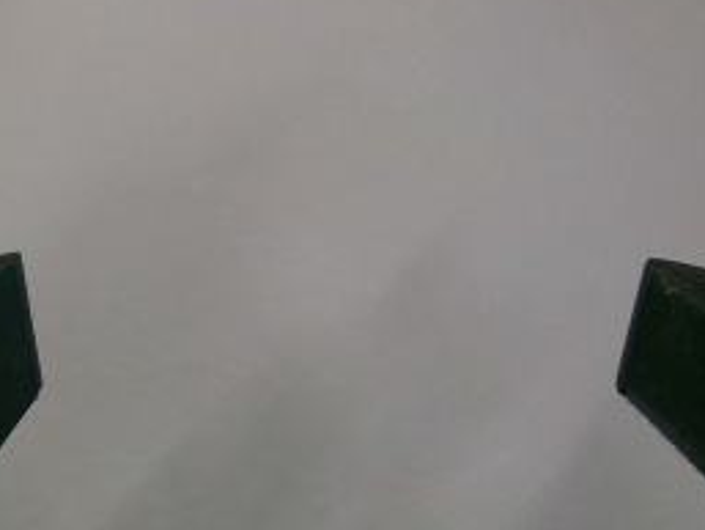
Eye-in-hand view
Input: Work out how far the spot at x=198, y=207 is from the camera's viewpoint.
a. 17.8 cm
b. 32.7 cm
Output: a.
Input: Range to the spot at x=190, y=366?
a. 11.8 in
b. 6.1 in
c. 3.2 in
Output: b.
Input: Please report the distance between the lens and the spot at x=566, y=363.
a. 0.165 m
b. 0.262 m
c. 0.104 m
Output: a.
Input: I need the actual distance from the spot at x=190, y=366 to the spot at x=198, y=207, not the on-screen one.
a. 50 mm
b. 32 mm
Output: a.
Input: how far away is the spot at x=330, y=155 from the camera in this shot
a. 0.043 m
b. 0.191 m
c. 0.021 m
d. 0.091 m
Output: b.
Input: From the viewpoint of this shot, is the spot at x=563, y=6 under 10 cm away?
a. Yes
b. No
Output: b.
